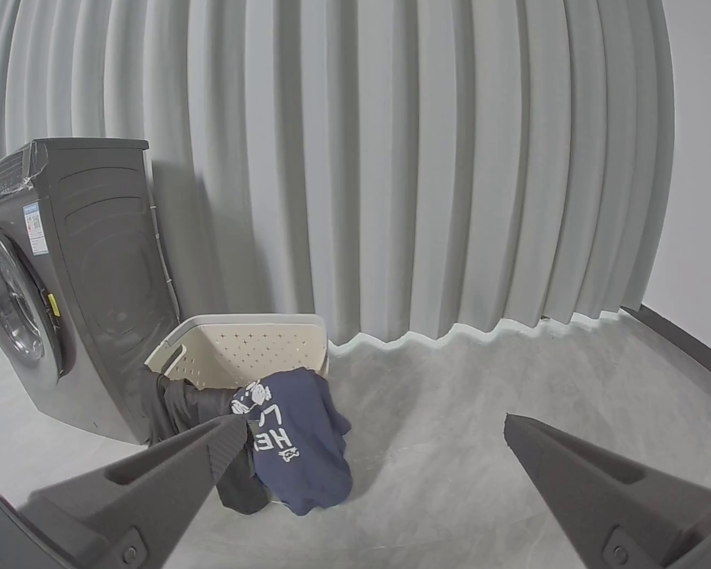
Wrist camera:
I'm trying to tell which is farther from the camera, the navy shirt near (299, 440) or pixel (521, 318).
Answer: Pixel (521, 318).
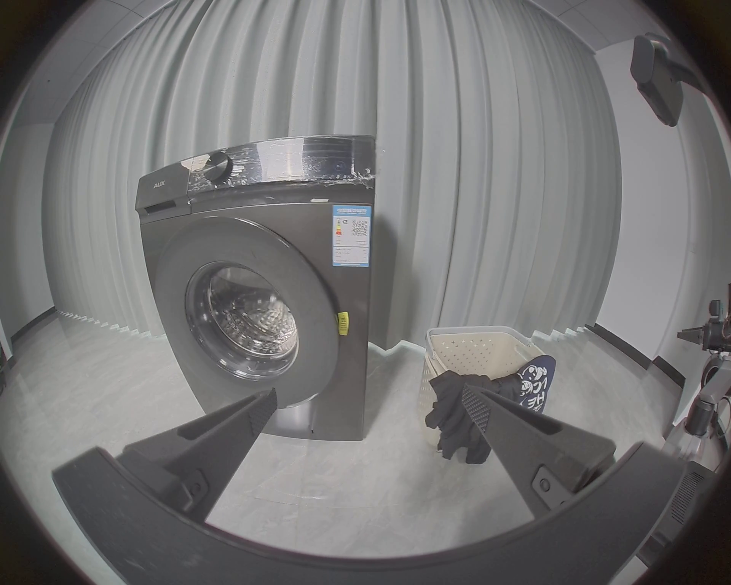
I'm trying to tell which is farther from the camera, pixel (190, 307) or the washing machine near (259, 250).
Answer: Pixel (190, 307).
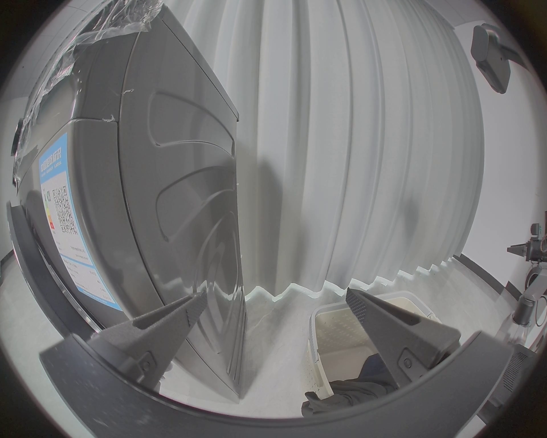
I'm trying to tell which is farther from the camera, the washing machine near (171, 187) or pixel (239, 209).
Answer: Pixel (239, 209).
